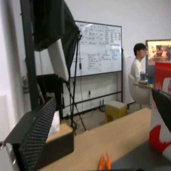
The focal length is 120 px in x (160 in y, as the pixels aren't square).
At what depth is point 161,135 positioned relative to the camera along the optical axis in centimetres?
45.7

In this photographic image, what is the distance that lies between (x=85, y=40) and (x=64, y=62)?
1552mm

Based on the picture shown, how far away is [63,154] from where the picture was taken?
0.511m

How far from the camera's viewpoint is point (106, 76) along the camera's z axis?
10.415 feet

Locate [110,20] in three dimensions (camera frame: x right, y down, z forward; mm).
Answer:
(615, -1218, 2867)

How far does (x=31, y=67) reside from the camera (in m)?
0.643

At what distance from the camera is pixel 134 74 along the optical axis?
86.72 inches

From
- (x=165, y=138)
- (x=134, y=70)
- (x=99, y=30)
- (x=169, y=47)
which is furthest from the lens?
(x=99, y=30)

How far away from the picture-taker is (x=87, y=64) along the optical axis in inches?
102.10

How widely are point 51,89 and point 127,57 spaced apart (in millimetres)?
2152

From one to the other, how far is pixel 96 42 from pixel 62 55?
174.0 cm

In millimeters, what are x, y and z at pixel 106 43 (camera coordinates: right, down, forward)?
(496, -752, 2776)

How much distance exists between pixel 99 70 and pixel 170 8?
3459mm

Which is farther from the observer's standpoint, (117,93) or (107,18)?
(117,93)

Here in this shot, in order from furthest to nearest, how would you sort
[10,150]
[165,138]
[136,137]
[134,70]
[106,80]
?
[106,80]
[134,70]
[136,137]
[165,138]
[10,150]

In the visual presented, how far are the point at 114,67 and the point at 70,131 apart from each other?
2.670 meters

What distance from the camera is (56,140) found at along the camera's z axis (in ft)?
1.597

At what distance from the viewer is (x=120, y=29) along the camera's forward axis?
9.628 feet

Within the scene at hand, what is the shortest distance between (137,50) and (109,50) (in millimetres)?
761

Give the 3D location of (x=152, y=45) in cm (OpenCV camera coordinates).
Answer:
(85.2, -38.1, 142.1)

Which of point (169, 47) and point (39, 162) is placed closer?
point (39, 162)

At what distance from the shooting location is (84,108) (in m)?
2.957

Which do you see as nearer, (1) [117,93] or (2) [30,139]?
(2) [30,139]
